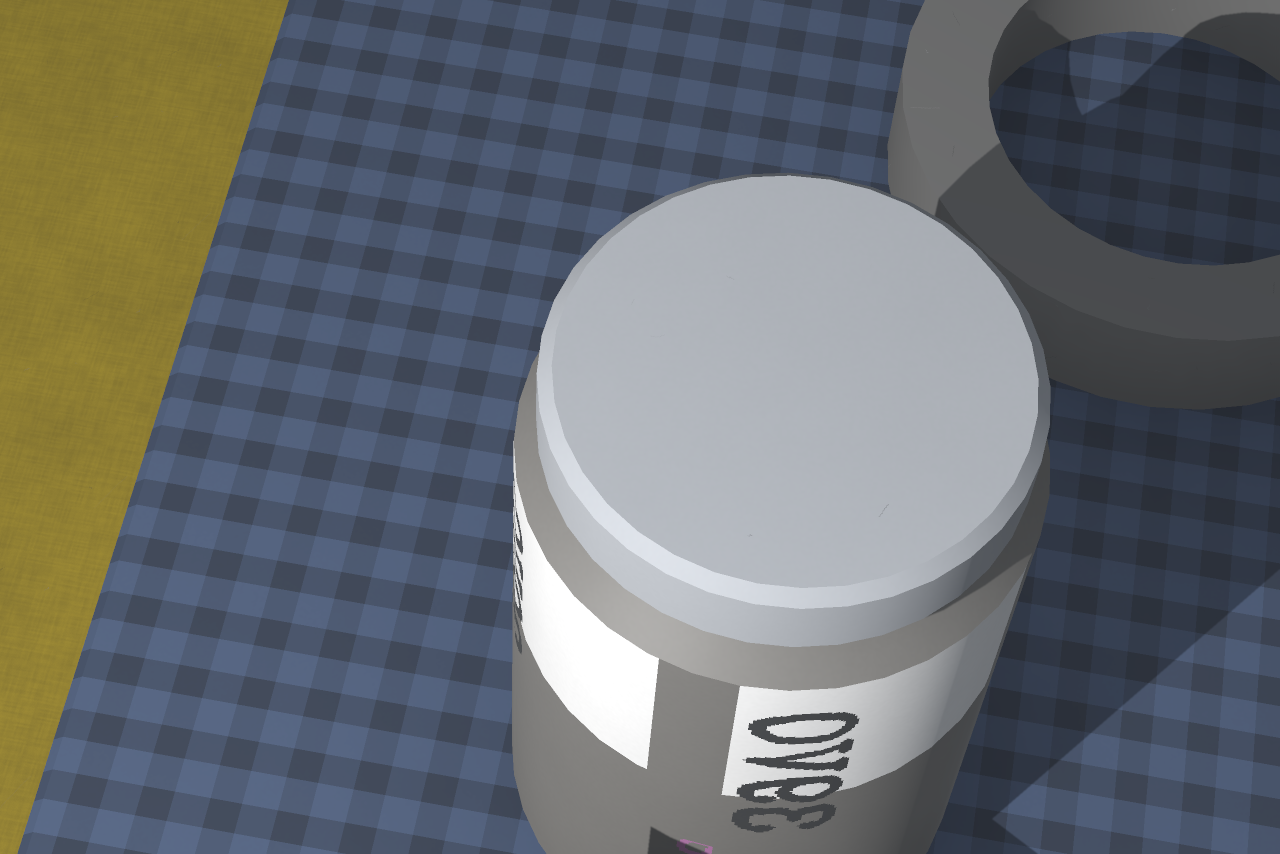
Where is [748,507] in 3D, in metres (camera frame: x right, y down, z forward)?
(0.014, 0.011, 0.359)

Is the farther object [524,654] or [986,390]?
[524,654]

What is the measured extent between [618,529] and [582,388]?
0.071 ft

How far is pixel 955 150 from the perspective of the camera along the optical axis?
0.520 m

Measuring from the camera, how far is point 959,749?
42.5 centimetres

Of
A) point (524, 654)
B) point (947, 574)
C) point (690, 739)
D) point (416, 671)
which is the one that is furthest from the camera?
point (416, 671)

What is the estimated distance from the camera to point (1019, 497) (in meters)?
0.364

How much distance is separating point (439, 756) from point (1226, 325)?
0.538 feet

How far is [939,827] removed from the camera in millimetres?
473

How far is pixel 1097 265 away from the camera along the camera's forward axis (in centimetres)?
50.7

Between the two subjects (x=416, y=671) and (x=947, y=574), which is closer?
(x=947, y=574)

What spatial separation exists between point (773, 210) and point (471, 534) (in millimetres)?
135

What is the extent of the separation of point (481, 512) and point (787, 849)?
0.112m

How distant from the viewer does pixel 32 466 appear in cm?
156.0

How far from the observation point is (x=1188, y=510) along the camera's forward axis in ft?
1.668

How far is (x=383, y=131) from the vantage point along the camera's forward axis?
0.546 m

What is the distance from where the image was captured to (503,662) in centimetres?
48.6

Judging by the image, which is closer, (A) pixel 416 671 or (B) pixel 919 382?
(B) pixel 919 382

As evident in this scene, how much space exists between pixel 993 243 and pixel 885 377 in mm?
145

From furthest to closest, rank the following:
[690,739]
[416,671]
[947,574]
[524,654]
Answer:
[416,671]
[524,654]
[690,739]
[947,574]

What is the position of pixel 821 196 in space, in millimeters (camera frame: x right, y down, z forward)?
(26, -33, 386)

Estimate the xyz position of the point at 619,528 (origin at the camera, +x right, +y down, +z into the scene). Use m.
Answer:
(-0.003, 0.013, 0.358)

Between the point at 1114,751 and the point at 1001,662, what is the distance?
0.026 m
